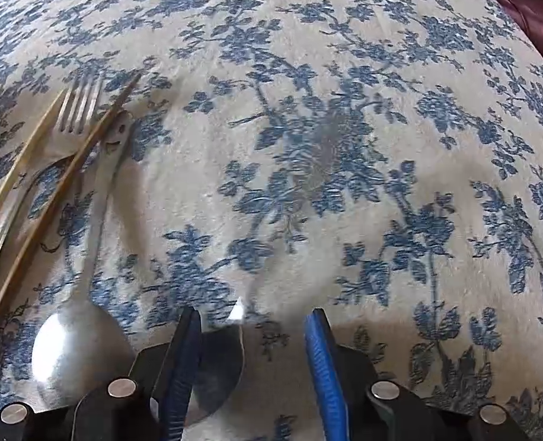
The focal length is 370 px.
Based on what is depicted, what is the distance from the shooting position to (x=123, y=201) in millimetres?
155

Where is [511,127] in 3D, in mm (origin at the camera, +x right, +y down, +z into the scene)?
(159, -62, 198)

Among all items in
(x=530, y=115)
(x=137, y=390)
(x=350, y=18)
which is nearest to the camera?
(x=137, y=390)

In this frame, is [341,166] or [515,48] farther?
[515,48]

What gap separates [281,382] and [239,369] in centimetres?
1.5

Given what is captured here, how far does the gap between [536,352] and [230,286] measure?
13.7 cm

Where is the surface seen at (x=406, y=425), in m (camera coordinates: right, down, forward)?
(0.028, 0.042, 0.063)

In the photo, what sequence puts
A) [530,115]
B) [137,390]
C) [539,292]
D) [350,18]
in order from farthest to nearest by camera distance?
1. [350,18]
2. [530,115]
3. [539,292]
4. [137,390]

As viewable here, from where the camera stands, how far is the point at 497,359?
0.396ft

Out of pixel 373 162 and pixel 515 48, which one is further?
pixel 515 48

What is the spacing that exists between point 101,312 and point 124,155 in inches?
3.37

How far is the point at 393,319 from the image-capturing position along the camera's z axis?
130 mm

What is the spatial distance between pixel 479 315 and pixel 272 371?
8.9cm

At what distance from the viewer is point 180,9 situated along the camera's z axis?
0.260m

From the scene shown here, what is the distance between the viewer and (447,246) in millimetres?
149

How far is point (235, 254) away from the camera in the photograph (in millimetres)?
143

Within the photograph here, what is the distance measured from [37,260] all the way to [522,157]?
26.8 cm

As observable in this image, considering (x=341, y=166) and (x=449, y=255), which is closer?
(x=449, y=255)

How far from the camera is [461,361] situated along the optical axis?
0.121 metres

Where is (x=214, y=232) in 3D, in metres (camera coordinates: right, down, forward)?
(-0.023, 0.005, 0.148)

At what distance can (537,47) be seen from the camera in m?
0.499

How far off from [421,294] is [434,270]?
1.3 cm

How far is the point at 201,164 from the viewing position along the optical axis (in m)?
0.167
